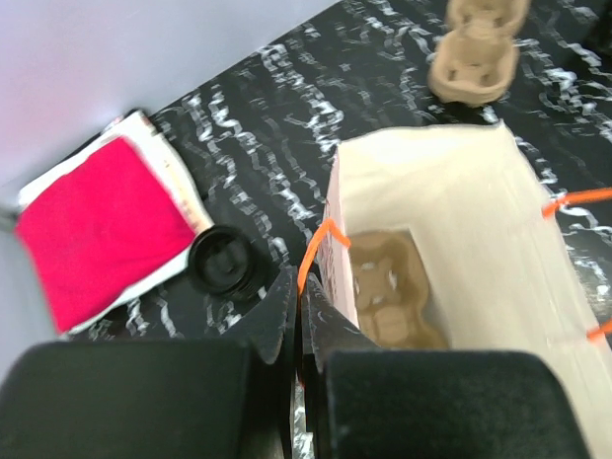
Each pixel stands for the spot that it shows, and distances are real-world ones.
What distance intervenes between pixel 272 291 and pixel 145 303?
0.52 meters

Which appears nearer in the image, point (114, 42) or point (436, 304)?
point (436, 304)

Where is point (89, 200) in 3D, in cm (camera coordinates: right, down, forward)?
(-32.8, -4.3, 58.0)

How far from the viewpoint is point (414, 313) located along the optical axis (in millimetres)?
405

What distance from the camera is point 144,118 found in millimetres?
629

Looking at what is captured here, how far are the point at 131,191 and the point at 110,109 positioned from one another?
0.16 m

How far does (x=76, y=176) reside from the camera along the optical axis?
60.1cm

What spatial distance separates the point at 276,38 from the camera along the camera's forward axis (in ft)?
2.27

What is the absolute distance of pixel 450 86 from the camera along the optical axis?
529 millimetres

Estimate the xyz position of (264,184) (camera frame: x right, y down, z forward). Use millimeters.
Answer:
(-66, -71, 604)

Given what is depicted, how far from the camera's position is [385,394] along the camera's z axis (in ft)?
0.10

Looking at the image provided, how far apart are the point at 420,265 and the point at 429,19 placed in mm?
470

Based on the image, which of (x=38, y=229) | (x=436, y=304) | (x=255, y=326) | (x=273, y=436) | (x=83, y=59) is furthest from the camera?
(x=38, y=229)

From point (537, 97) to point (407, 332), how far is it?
1.400ft

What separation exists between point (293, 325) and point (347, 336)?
0.01 meters

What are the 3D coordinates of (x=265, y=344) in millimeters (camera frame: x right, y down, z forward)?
(-8, 23, 76)

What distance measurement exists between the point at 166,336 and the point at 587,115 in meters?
0.69

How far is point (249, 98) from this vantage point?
0.66 m

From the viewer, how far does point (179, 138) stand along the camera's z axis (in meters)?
0.66

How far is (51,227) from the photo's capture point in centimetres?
58.0

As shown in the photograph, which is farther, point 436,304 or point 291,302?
point 436,304

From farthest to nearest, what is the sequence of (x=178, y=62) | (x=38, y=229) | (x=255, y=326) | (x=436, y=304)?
(x=178, y=62)
(x=38, y=229)
(x=436, y=304)
(x=255, y=326)

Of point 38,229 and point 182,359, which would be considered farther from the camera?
point 38,229
